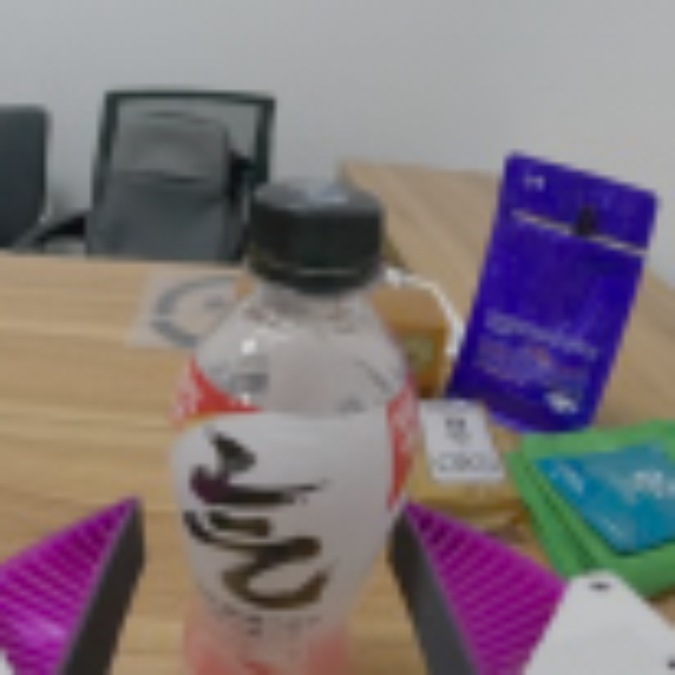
**What's the as-the-crow-flies distance from point (140, 49) to the purple pouch at (553, 285)? Answer in millimeters. If something is missing from the image, reply "skip".**
Approx. 1464mm.

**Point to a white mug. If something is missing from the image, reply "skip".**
skip

**How far does the camera sit from point (632, 55)? Answer in millimeters.**
Approx. 872mm.

**Kindly provide the distance between point (468, 304) and point (291, 514). Answer in millimeters.**
Approx. 537mm.

